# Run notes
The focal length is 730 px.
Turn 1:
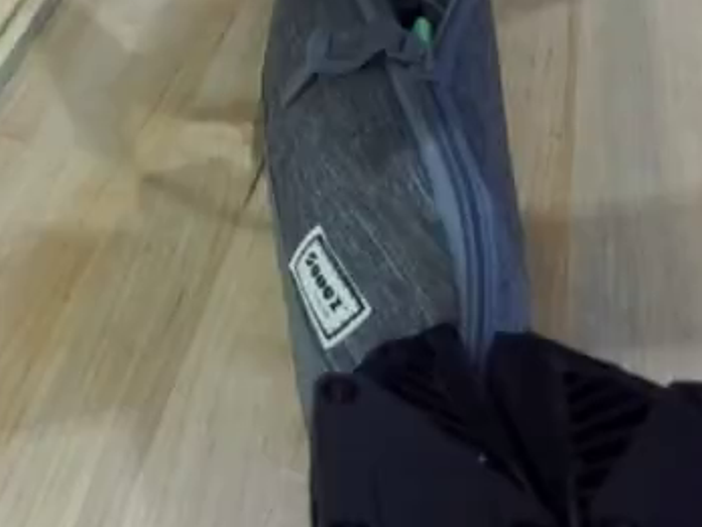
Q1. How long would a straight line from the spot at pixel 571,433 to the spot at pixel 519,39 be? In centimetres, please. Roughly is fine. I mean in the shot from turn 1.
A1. 30

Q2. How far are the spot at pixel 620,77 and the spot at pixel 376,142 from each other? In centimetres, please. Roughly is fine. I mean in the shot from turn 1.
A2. 19

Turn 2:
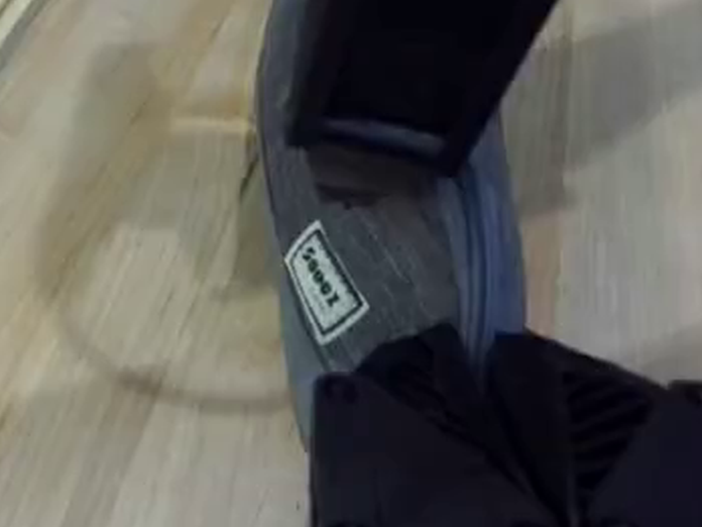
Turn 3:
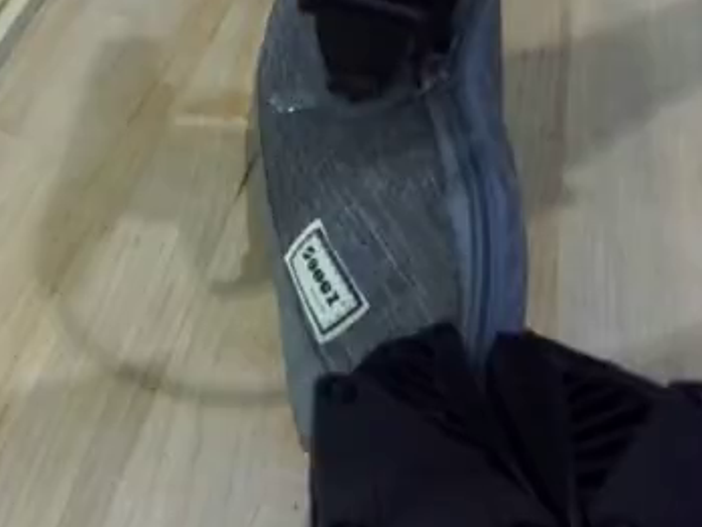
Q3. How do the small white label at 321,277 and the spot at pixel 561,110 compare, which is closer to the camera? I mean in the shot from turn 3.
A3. small white label at 321,277

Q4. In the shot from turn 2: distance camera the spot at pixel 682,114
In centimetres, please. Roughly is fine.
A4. 35

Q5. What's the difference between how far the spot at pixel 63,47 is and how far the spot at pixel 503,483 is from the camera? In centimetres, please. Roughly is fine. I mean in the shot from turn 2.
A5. 27

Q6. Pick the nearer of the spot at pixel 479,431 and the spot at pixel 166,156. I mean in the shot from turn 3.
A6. spot at pixel 479,431

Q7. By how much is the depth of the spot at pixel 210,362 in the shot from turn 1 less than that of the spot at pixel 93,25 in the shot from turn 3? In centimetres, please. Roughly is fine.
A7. 12

